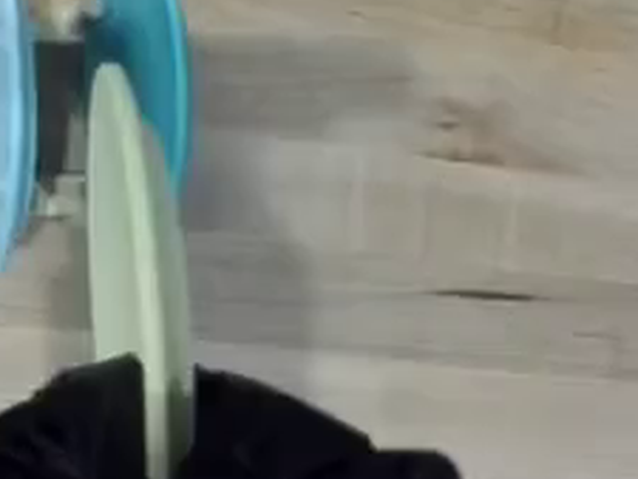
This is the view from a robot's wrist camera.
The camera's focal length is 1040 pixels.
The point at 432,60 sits 0.47 m from the camera.
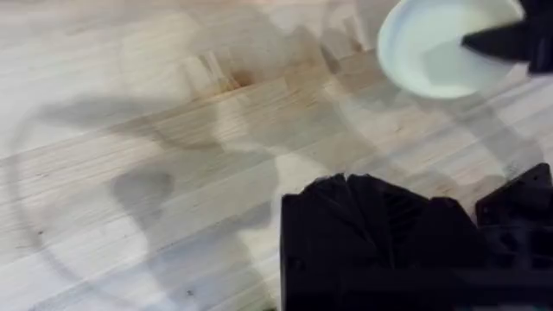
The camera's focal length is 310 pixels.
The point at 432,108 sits 0.48 m from the camera.
